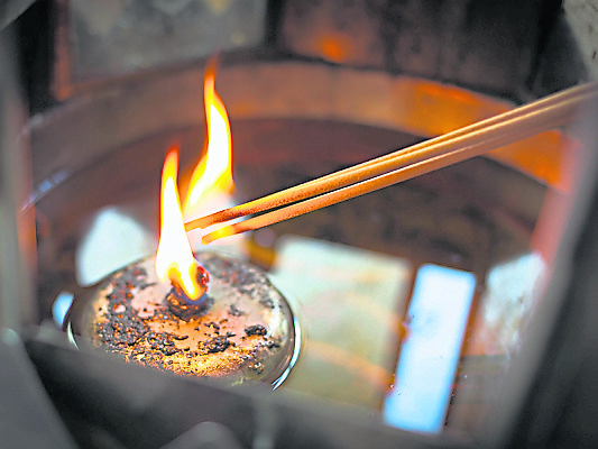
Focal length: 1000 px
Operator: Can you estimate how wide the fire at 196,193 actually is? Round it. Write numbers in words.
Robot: Two centimetres.
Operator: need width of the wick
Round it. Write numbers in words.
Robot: One centimetre.
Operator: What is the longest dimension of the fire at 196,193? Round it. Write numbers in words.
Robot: Six centimetres.
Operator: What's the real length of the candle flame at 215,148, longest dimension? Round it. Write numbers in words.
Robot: Five centimetres.
